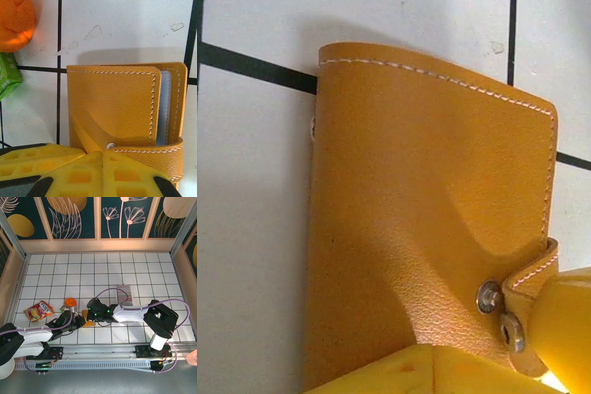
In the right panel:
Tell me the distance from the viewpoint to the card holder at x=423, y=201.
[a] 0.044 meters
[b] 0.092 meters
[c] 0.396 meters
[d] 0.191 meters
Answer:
[b]
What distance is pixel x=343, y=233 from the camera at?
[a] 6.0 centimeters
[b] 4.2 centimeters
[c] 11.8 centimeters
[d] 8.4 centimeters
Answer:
[d]
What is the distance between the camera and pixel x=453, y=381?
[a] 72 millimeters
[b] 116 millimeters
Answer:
[a]
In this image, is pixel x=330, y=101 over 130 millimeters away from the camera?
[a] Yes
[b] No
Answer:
[b]
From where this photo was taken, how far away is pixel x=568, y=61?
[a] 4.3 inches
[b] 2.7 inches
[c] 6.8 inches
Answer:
[c]
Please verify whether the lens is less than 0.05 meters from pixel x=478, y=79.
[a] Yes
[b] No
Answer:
[b]
